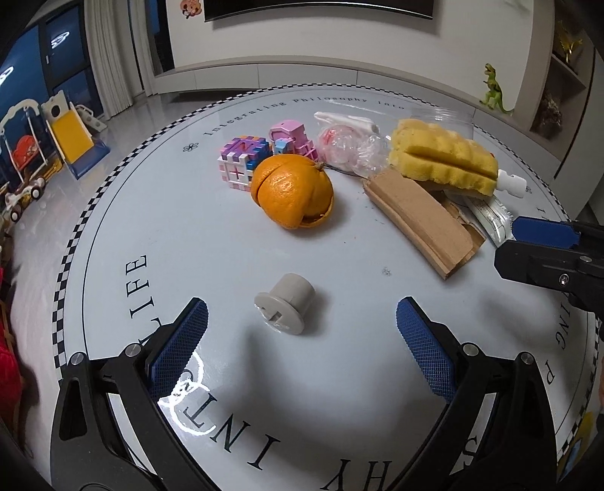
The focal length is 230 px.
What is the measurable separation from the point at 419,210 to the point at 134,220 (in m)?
0.259

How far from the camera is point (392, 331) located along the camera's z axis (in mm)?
132

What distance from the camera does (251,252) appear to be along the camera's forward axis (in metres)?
0.170

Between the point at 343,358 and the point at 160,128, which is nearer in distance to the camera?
the point at 343,358

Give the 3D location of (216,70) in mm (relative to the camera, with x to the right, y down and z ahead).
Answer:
(-635, -1234, 1267)

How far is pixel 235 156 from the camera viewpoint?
186 millimetres

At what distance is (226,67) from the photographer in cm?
122.5

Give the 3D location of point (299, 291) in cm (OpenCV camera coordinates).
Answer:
(-0.2, 2.7, 12.4)

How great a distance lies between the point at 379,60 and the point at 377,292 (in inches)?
60.36

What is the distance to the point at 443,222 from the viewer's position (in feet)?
0.443

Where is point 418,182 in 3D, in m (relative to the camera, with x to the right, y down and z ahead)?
(0.088, -0.044, 0.159)

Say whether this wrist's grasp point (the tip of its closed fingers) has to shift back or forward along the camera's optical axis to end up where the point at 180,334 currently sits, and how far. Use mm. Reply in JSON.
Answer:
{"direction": "back", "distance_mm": 52}

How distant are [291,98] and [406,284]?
1.331 ft

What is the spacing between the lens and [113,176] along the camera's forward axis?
9.85 inches

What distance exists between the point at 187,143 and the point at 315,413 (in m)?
0.348

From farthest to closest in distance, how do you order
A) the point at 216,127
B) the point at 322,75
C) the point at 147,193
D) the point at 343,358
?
the point at 322,75 → the point at 216,127 → the point at 147,193 → the point at 343,358

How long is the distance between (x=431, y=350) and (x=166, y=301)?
163 mm

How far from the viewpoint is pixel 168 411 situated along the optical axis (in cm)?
9.5

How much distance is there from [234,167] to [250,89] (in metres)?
1.536

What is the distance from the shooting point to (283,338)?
131 mm

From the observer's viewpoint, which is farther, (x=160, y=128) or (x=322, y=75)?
(x=160, y=128)

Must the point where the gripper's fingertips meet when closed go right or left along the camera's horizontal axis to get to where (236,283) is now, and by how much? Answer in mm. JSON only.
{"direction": "left", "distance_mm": 46}

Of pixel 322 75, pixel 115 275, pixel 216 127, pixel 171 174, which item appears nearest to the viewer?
pixel 115 275

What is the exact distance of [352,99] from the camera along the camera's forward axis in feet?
1.310

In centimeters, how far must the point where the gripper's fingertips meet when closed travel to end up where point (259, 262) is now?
5.0

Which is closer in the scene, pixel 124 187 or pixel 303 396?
pixel 303 396

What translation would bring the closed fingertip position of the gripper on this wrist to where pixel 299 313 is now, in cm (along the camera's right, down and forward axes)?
(-0.2, 0.3, -1.3)
